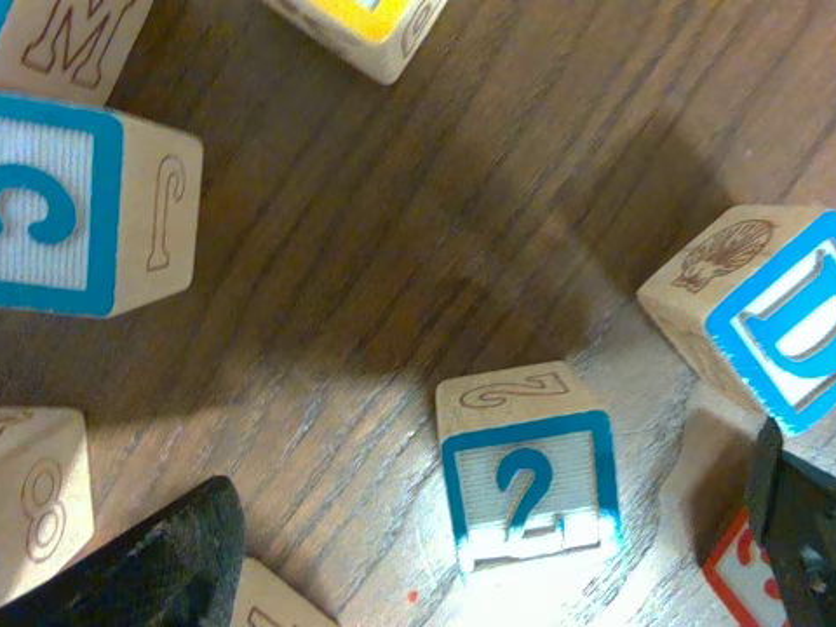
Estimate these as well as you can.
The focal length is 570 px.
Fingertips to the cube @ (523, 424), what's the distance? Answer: about 0.017 m
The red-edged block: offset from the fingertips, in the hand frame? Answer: 0.042 m to the right, 0.004 m down, 0.010 m back
